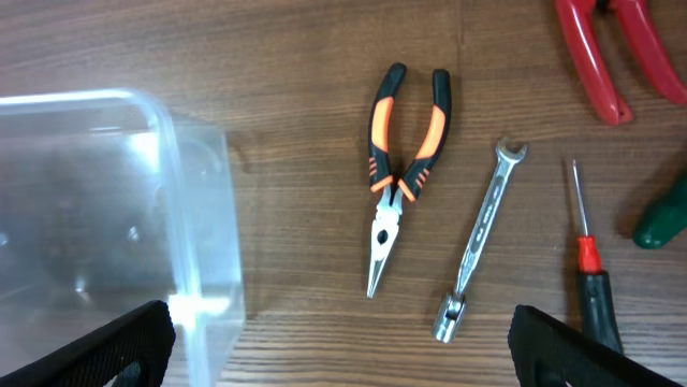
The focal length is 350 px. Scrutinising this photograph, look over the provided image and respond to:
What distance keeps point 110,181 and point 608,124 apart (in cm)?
38.4

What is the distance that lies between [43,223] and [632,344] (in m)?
0.475

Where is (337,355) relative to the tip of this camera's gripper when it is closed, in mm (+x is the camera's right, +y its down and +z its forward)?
(-2, 90, 171)

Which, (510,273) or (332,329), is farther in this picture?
(332,329)

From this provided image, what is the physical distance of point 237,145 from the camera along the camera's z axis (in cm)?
27.8

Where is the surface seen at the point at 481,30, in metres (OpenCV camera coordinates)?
(0.100, -0.114, 0.244)

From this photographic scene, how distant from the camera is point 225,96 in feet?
0.918

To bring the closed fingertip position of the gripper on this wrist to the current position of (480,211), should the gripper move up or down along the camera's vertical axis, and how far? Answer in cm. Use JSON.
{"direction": "up", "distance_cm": 2.2}

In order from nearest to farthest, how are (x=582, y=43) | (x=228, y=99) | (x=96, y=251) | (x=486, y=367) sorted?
(x=582, y=43) → (x=486, y=367) → (x=228, y=99) → (x=96, y=251)

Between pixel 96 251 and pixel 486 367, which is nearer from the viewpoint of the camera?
pixel 486 367

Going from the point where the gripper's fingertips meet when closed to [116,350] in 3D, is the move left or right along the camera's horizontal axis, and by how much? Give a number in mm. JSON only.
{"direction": "left", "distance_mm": 46}

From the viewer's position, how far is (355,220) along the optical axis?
26.2 cm

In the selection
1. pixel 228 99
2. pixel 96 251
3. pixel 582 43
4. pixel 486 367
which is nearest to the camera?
pixel 582 43

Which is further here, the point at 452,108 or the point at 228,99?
the point at 228,99

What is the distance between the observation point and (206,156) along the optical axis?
0.280 meters

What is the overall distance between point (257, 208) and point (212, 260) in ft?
0.186

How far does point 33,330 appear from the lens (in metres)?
0.316

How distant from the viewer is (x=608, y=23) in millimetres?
230

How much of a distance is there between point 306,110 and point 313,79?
0.024 m

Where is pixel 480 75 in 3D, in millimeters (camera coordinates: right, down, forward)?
(99, -82, 245)

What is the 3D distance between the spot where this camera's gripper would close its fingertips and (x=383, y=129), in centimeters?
16.9

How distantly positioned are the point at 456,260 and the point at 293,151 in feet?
0.478

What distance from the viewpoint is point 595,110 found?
232 mm

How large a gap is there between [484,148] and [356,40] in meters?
0.123

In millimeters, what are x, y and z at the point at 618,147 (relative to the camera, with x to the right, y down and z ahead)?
(185, -30, 229)

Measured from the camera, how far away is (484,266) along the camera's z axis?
245 mm

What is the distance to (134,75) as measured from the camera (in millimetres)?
295
